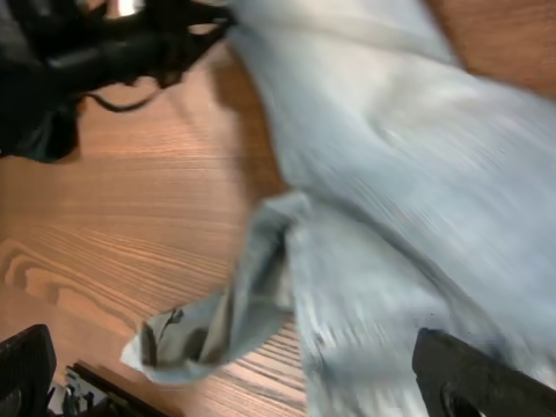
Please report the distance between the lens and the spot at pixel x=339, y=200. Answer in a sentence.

That's 35.9 cm.

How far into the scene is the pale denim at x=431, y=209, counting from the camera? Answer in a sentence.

The camera is 31.1 cm from the pale denim at x=431, y=209.

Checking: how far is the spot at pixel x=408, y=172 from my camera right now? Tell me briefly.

31.9 cm from the camera.

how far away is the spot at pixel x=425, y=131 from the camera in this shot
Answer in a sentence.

It's 31.1 cm away.

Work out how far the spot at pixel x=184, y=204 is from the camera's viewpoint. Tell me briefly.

About 47.4 cm.

